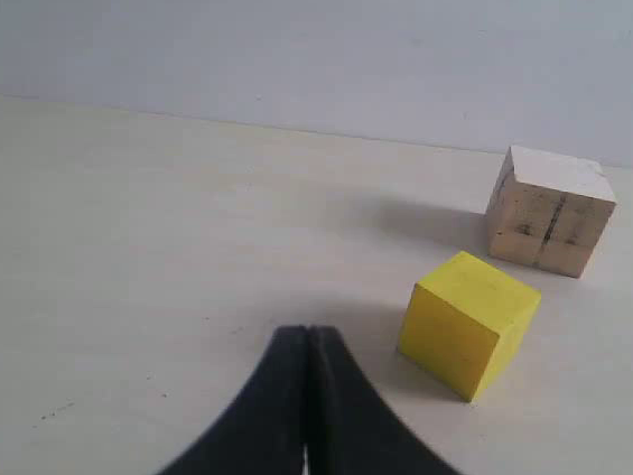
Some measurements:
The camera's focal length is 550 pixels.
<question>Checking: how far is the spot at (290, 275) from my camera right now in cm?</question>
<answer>43.8 cm</answer>
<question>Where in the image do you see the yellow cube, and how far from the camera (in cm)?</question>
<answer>(467, 324), 33.5 cm</answer>
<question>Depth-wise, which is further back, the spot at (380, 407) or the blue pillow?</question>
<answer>no blue pillow in view</answer>
